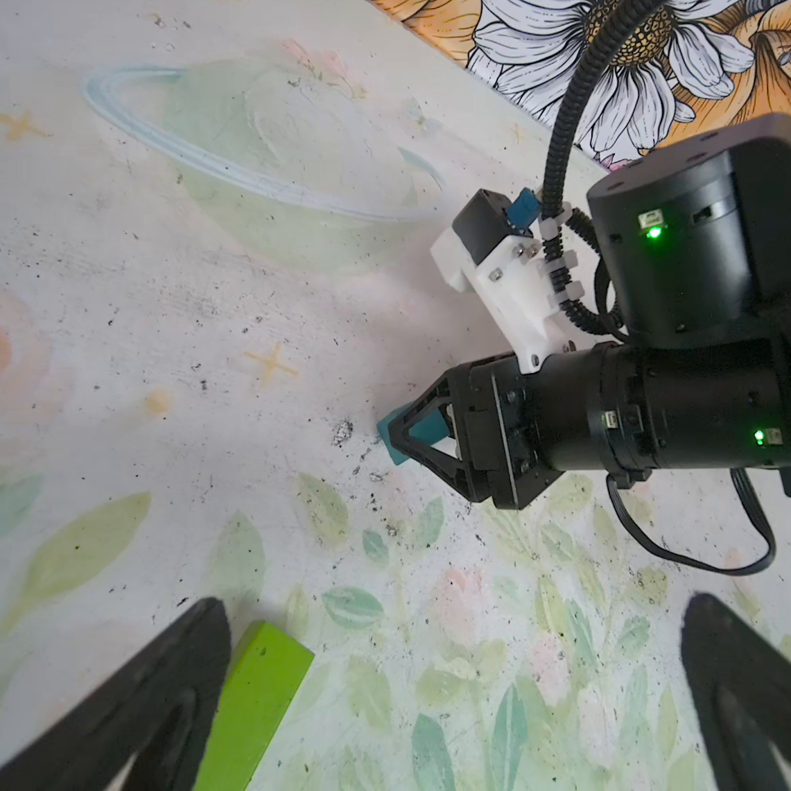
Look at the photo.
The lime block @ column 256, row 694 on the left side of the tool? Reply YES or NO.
YES

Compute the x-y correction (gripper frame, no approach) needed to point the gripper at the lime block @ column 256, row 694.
left by 3.4 in and down by 4.9 in

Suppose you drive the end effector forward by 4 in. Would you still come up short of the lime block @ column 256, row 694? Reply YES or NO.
NO

